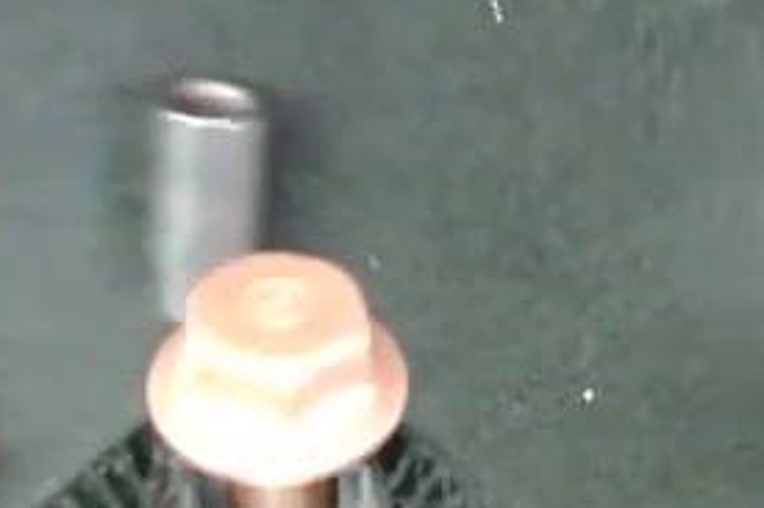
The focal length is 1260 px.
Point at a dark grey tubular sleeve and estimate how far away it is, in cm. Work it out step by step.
Pixel: (206, 176)
Endpoints: (148, 199), (265, 199)
Span in the image = 265 - 148 = 117 px
Physical span ≈ 1.8 cm
Depth = focal length * physical span / span in the image = 1260 * 1.8 / 117 = 19.4 cm
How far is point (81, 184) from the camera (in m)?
0.19
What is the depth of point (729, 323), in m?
0.21
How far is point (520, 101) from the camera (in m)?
0.19
